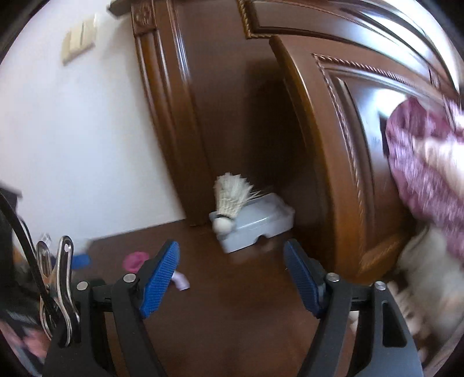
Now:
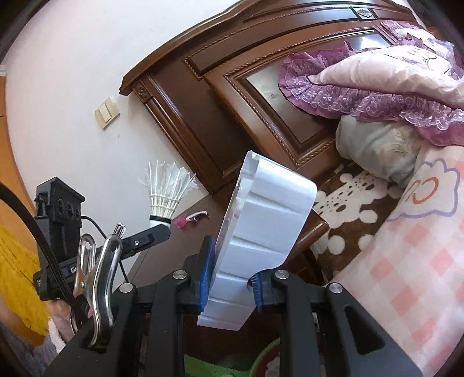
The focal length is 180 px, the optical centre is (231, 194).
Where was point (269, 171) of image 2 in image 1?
moved
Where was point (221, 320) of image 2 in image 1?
moved
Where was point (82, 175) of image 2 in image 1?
[20, 126]
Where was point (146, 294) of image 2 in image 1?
on the gripper
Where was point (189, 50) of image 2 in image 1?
out of view
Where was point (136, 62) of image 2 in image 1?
out of view
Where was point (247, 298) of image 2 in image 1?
moved
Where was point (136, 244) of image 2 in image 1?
moved
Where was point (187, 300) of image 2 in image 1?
on the gripper
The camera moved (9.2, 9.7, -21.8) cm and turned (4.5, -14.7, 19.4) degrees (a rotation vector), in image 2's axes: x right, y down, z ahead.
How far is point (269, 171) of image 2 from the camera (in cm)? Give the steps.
Same point in image 1: it moved, so can't triangulate
Depth ~ 7.5 cm
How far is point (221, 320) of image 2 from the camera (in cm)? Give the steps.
Same point in image 1: it moved, so can't triangulate
Depth ~ 10.4 cm
